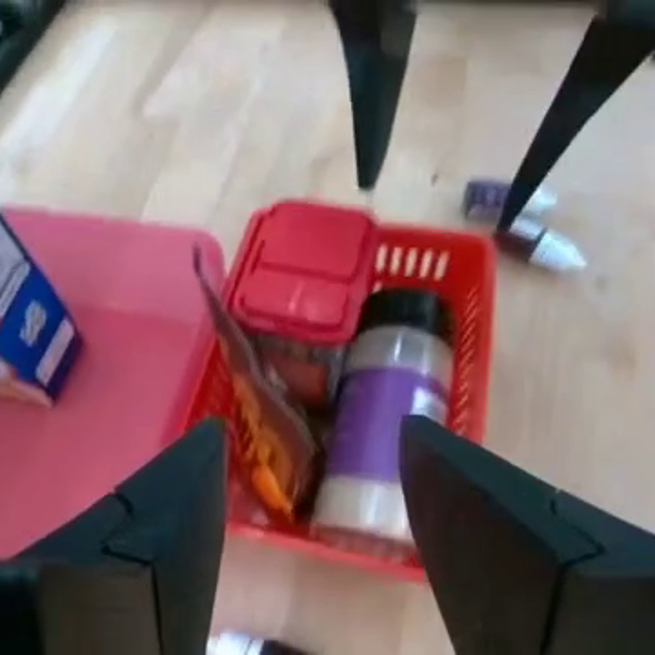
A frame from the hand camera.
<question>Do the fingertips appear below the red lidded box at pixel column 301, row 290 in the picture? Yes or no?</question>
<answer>Yes.</answer>
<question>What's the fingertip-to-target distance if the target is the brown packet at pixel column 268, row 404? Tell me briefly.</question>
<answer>Roughly 2.5 in.</answer>
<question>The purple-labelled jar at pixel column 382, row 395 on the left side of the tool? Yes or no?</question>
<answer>No.</answer>
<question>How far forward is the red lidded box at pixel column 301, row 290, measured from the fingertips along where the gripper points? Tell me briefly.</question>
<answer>Estimated 4.8 in.</answer>
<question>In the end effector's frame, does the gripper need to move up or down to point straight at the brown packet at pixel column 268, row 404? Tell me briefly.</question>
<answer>It's down.</answer>
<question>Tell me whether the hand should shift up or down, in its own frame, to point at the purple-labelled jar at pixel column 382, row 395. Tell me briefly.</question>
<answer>The gripper should go down.</answer>
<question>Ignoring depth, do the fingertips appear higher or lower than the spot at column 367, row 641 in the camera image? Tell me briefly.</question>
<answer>The fingertips are higher in the camera image.</answer>
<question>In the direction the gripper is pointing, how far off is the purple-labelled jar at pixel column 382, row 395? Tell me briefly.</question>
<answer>About 4.7 in, forward only.</answer>
